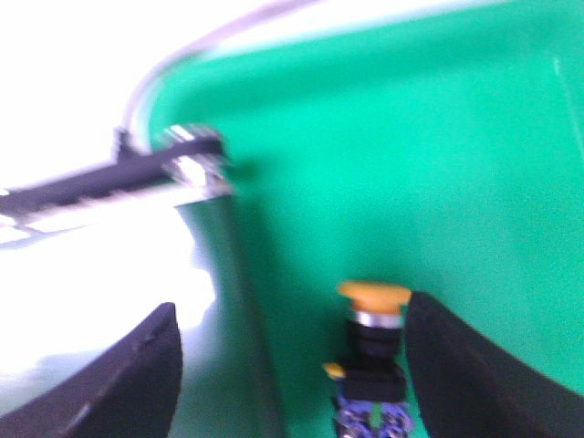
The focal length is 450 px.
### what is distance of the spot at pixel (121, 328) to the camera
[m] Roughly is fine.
0.18 m from the camera.

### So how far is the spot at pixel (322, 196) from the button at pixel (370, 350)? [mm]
Roughly 81 mm in a straight line.

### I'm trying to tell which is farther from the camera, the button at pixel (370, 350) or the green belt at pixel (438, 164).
The green belt, by depth.

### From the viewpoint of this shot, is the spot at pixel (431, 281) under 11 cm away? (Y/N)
N

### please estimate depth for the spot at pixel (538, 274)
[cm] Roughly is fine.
Approximately 24 cm.

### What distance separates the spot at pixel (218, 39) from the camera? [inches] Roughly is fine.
About 10 in.

